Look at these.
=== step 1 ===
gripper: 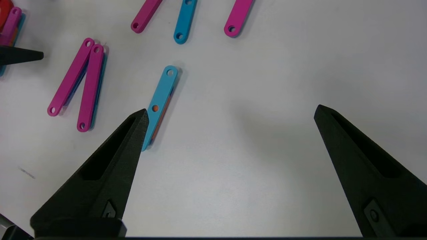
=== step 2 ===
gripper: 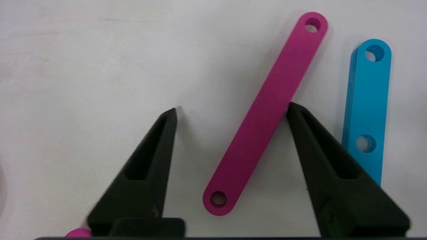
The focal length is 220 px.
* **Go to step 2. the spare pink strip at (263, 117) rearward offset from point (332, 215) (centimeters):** 3.9
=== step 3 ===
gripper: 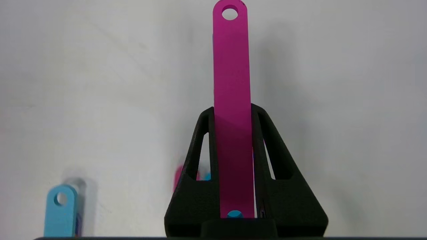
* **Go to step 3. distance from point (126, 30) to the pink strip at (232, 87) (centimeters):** 11.8
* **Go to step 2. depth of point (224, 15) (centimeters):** 13.9
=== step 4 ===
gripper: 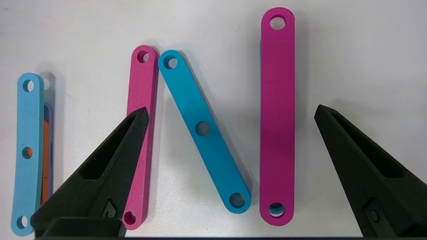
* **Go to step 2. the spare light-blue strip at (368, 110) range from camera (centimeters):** 11.5
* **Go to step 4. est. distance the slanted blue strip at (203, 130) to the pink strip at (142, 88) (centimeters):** 5.1
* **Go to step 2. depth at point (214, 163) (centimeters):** 12.6
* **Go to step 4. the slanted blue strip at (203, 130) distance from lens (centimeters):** 14.6
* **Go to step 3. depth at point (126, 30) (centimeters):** 18.2
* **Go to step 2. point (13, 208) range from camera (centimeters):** 13.2
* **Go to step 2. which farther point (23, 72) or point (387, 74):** point (23, 72)
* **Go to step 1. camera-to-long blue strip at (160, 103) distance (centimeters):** 27.9
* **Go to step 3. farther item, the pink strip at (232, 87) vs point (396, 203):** point (396, 203)
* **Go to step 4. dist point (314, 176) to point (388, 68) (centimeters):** 8.0
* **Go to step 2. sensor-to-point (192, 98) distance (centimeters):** 13.3
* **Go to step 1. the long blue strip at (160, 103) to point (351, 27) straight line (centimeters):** 24.6
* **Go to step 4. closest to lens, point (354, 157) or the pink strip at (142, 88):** point (354, 157)
